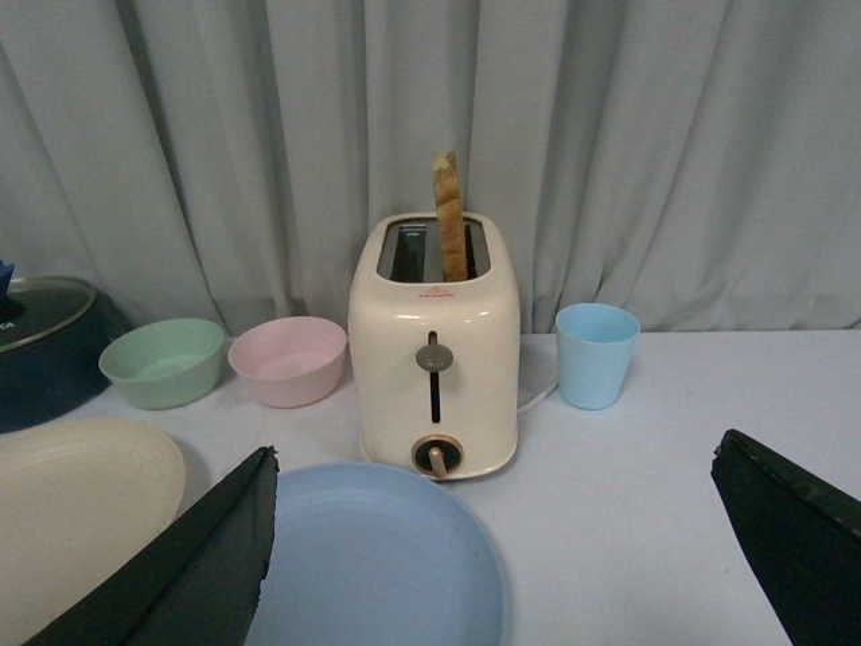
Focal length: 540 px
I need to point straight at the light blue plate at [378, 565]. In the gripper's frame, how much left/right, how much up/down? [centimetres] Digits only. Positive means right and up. -4.5, -25.5
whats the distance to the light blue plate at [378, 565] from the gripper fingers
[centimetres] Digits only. 30.5
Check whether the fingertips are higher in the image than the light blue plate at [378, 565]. yes
